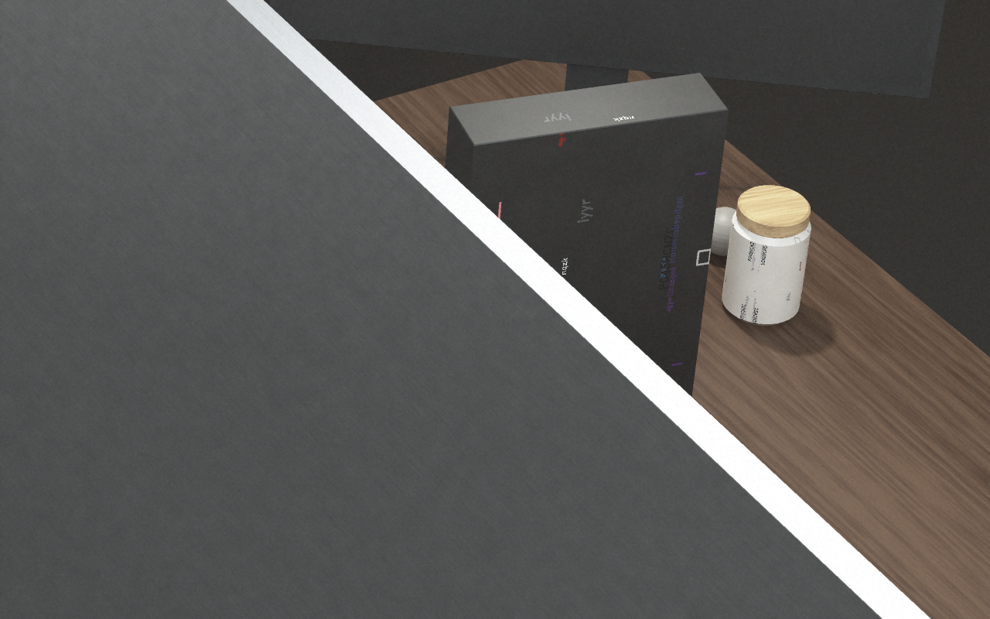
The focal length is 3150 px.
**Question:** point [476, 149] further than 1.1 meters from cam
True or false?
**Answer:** true

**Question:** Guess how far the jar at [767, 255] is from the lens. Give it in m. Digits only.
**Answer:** 2.63

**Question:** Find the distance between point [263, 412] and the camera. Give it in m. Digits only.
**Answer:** 2.03

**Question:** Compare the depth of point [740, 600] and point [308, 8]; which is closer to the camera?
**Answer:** point [740, 600]

